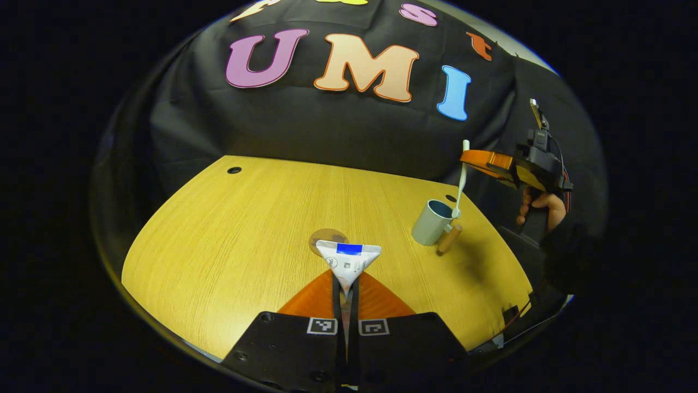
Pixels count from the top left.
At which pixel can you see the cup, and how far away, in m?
(431, 221), 0.349 m

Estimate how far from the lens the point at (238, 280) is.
The point at (238, 280) sits about 0.221 m away.

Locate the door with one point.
This photo doesn't show any door.

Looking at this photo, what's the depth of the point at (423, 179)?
0.728 m from the camera.

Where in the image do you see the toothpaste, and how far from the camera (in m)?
(349, 261), 0.127 m

